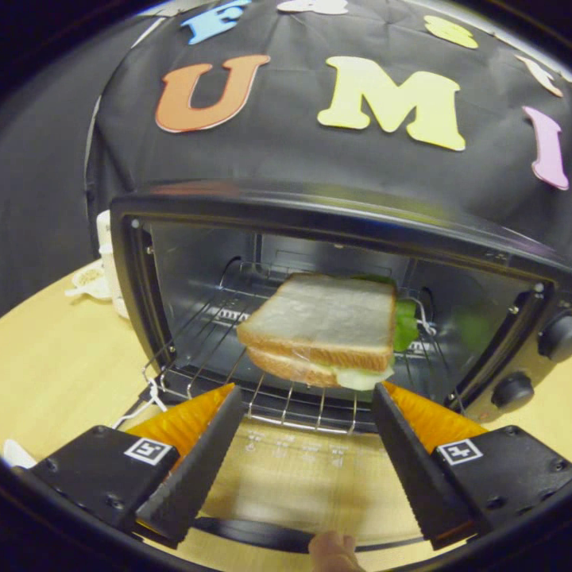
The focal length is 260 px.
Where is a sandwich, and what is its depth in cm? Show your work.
Pixel: (318, 332)
Endpoints: (241, 322), (394, 337)
Size in pixels = √((394 - 241)² + (337 - 322)²) = 154 px
Actual size ≈ 9.4 cm
Distance from the camera = focal length × actual size / size in pixels = 260 × 9.4 / 154 = 15.9 cm
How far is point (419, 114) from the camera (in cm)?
39.8
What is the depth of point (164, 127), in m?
0.42
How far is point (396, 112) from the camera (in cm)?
40.3
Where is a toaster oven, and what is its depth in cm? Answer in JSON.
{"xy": [212, 237], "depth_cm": 21.4}
